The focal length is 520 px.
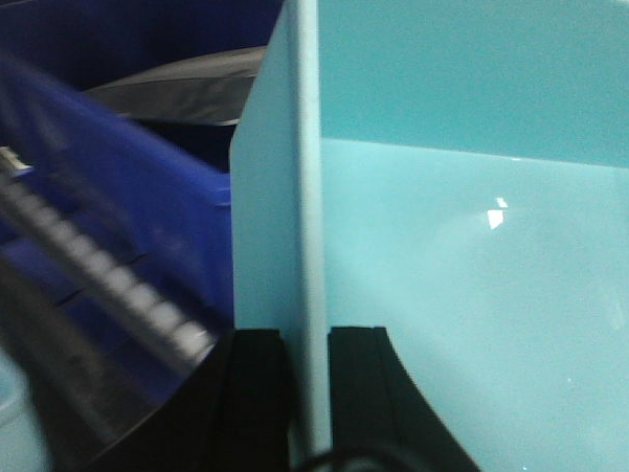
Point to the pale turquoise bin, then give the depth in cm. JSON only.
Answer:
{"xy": [475, 247], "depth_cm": 22.4}

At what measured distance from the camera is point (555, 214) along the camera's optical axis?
248mm

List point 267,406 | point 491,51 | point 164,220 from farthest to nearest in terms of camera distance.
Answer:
1. point 164,220
2. point 491,51
3. point 267,406

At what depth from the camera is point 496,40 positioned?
175 millimetres

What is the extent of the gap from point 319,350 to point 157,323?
421 millimetres

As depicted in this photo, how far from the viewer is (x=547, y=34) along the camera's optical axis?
0.578ft

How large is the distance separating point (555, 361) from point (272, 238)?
15.5 centimetres

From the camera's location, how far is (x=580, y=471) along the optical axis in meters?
0.211

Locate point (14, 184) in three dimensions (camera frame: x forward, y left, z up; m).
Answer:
(0.622, 0.368, 0.063)

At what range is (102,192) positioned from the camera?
517mm

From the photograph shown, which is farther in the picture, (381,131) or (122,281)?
(122,281)

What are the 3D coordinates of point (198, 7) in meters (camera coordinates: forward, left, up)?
(0.756, 0.174, 0.342)

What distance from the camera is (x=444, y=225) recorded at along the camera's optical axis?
221mm

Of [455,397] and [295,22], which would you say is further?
[455,397]

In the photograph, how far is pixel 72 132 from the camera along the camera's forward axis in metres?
0.486

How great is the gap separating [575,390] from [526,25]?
0.485 ft

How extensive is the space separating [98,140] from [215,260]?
0.508 feet

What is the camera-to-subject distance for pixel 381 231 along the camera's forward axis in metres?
0.209
